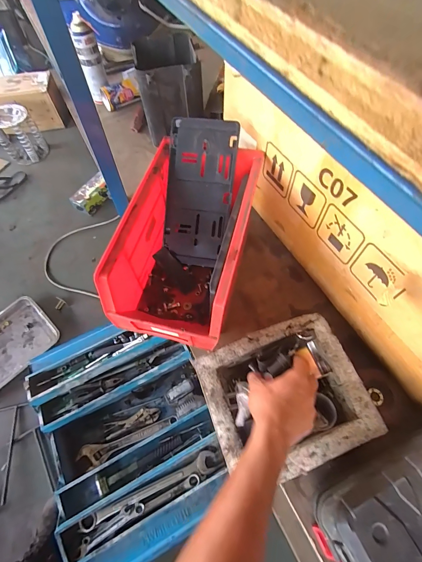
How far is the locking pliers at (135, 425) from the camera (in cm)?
105.8
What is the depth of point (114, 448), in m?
1.016
